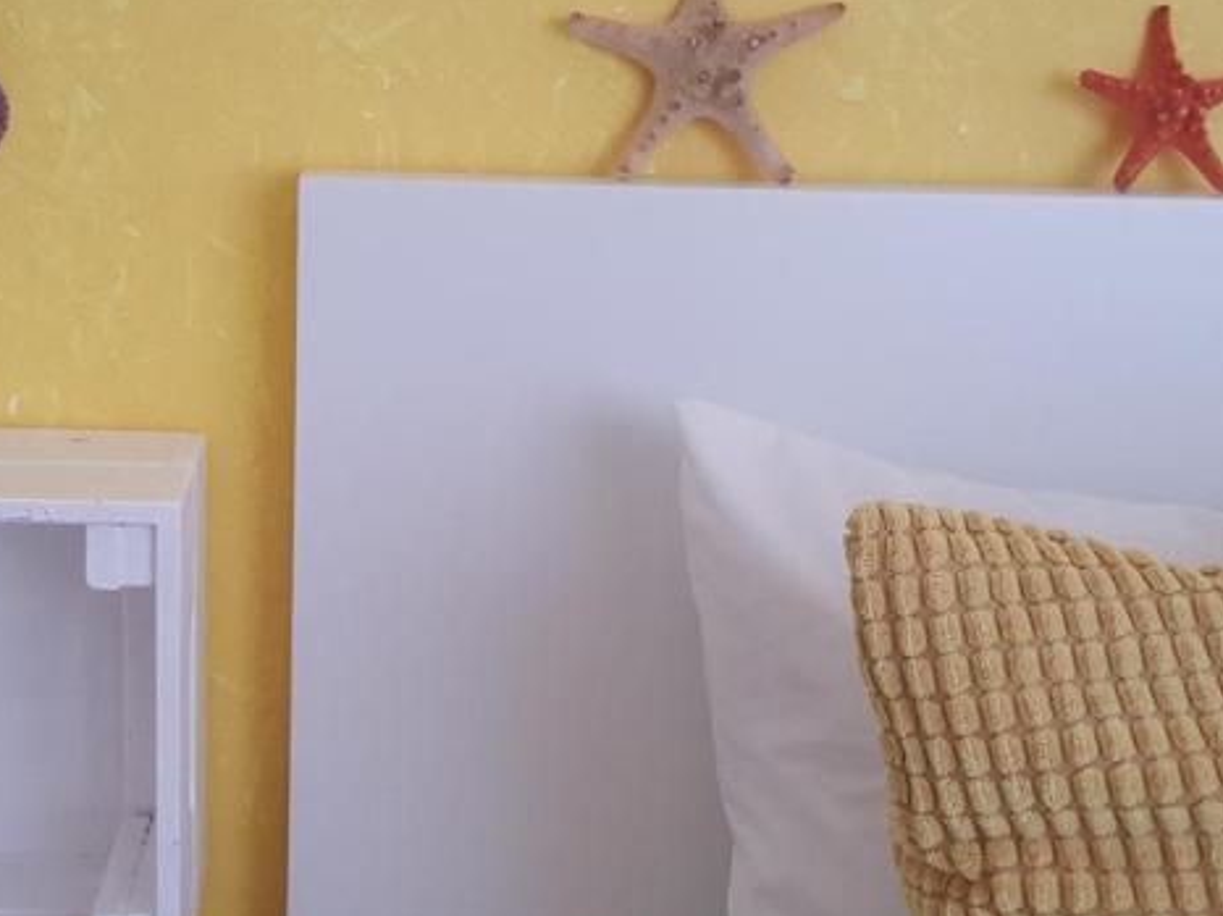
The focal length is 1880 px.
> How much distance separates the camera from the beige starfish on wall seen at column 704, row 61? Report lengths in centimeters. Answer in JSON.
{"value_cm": 97.3}
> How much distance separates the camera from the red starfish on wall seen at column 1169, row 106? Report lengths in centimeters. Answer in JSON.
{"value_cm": 99.6}
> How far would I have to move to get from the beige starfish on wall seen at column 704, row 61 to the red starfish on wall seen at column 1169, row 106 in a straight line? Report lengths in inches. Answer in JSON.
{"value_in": 9.9}
